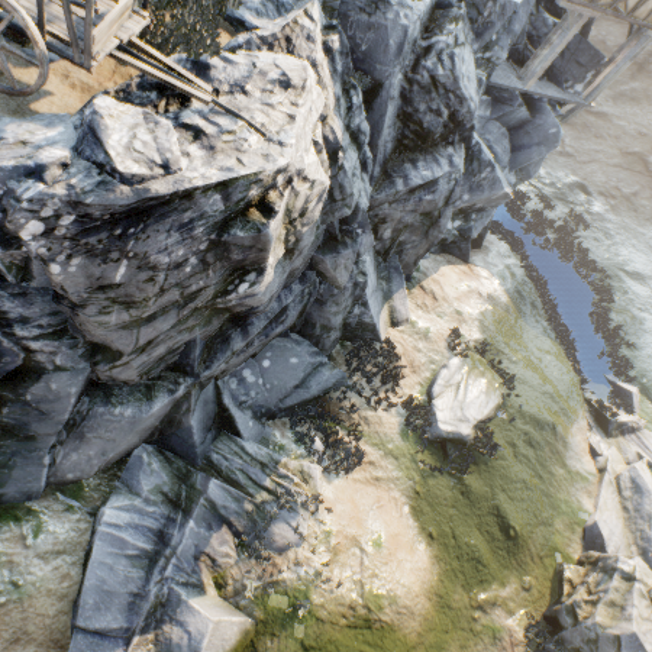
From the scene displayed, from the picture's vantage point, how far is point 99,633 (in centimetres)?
839

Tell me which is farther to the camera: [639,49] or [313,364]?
[639,49]

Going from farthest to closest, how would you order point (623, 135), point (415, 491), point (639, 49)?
point (623, 135), point (639, 49), point (415, 491)

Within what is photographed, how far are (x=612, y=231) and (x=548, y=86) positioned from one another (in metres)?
11.9

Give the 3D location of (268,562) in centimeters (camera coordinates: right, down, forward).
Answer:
(-123, 477, 1001)

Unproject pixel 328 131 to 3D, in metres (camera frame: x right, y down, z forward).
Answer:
(0.02, -3.31, 7.54)

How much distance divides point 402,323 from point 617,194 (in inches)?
819

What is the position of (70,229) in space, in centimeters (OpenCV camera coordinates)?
(-261, -99, 443)

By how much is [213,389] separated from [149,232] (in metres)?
5.82

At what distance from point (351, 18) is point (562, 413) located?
594 inches

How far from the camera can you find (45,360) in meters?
5.79

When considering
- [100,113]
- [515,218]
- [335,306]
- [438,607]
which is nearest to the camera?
[100,113]

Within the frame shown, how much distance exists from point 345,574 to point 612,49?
38701mm

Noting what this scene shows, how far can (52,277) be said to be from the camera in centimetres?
487

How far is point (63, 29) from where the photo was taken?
4.37 meters

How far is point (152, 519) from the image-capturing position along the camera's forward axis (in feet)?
30.9

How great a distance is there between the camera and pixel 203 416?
392 inches

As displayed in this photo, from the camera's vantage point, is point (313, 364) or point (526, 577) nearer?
point (313, 364)

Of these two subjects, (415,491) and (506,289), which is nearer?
(415,491)

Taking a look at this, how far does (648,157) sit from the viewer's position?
1169 inches

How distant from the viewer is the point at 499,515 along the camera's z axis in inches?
563

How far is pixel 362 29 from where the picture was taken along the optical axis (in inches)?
370

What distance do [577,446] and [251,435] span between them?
12.4 m
